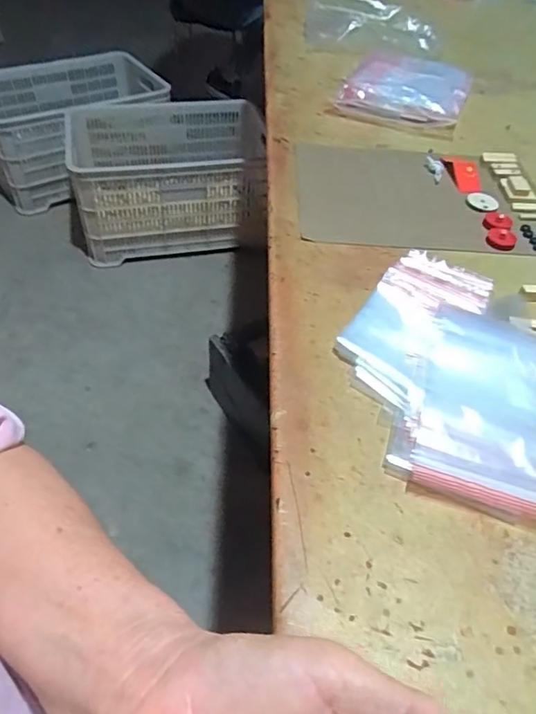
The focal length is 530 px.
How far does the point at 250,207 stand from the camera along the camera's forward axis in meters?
1.598

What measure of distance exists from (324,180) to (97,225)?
3.359 ft

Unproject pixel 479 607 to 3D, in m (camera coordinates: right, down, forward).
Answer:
(0.115, 0.136, 0.286)

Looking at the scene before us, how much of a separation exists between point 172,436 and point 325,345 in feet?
2.868

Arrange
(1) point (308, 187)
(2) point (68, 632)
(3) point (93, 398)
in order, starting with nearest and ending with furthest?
1. (2) point (68, 632)
2. (1) point (308, 187)
3. (3) point (93, 398)

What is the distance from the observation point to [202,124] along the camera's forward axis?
1.773 metres

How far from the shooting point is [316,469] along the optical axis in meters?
0.335

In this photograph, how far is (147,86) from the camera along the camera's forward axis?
1728 millimetres

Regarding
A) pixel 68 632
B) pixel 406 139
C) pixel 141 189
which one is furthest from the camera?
pixel 141 189

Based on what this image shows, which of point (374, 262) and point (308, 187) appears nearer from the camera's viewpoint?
point (374, 262)

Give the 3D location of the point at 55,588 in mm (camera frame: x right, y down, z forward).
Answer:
(-96, 104, 237)

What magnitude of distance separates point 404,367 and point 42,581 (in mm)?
273

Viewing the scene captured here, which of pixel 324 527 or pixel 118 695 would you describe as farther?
pixel 324 527

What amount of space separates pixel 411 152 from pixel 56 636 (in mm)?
641

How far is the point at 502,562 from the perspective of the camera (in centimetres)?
30.4

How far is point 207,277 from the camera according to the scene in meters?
1.598

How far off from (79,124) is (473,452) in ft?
5.395

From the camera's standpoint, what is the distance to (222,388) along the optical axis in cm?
120.5

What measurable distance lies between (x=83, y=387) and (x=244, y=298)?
2.387ft

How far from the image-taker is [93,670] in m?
0.203

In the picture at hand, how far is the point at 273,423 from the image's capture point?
1.167ft

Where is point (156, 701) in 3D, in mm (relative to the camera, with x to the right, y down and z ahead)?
(-39, 122, 185)

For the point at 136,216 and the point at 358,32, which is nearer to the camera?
the point at 358,32
